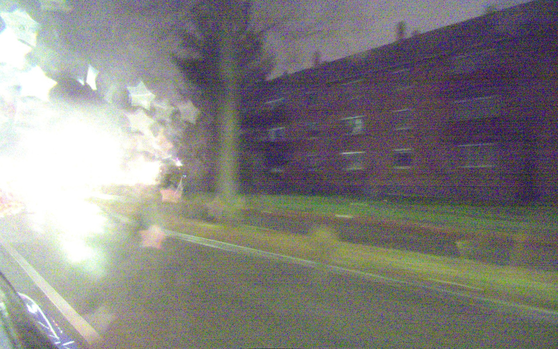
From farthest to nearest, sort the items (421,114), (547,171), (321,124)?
(321,124) → (421,114) → (547,171)

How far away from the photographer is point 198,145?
22240 mm

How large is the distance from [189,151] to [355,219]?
16399mm

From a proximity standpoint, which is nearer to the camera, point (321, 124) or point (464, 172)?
point (464, 172)

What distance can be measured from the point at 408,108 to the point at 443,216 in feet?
45.6

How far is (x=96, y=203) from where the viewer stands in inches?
738

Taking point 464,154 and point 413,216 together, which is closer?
point 413,216

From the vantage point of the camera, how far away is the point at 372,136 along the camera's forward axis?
22.0 meters

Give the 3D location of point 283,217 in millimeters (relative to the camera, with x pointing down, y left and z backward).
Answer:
(1540, -308, -10457)

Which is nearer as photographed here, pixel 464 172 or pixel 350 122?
pixel 464 172

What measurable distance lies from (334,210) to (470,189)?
41.7 feet

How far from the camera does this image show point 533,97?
16.0 m

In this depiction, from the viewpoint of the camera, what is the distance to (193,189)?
1915 centimetres

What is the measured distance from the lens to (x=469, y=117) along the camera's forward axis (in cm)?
1810

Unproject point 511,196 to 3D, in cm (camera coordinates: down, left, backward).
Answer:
(127, -1361, -1666)

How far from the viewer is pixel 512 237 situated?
21.0ft

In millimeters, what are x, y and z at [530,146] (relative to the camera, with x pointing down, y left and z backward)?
(-1444, -14164, -16067)

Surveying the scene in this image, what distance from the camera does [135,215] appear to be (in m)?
11.8

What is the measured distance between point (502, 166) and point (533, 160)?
138cm

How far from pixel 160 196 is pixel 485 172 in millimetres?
20985

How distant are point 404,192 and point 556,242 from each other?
49.3 ft

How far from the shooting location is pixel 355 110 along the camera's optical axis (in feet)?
75.2

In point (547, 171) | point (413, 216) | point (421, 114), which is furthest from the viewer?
point (421, 114)
